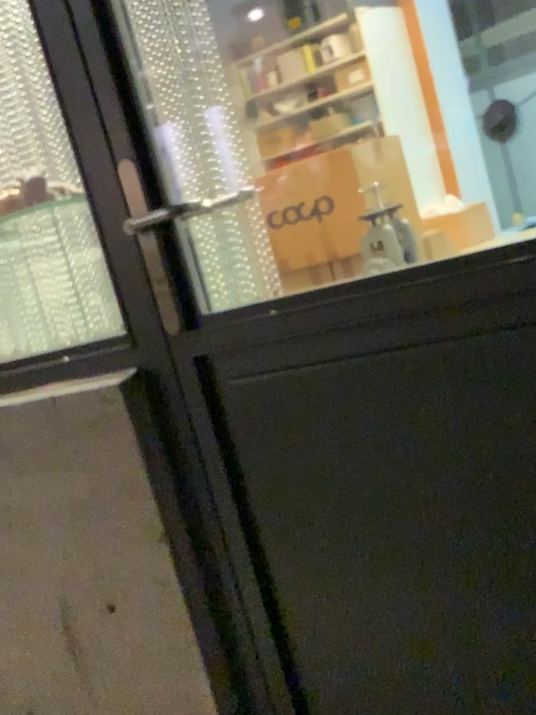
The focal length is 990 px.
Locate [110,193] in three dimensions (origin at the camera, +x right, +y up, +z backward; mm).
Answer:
(-247, 257, -1552)

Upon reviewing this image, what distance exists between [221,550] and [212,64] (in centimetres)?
106

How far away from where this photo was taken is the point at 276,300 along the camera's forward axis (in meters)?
1.49

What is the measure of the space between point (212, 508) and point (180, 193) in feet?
1.71

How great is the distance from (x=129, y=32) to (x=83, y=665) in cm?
113

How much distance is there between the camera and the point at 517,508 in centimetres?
137

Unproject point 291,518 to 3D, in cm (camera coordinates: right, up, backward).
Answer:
(4, -25, -157)

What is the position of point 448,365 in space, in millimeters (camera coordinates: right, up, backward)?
(249, -10, -1372)

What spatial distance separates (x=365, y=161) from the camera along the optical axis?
373 centimetres

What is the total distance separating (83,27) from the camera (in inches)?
60.4

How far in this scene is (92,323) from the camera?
7.32ft

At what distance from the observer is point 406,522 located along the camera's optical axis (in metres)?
1.46

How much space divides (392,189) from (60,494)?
2.43 meters

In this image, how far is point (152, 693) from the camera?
5.77 feet

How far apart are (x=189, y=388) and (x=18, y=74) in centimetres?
121

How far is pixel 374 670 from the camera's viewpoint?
157cm

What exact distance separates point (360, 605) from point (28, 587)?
2.18 ft

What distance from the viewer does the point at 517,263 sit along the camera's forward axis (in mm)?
1286
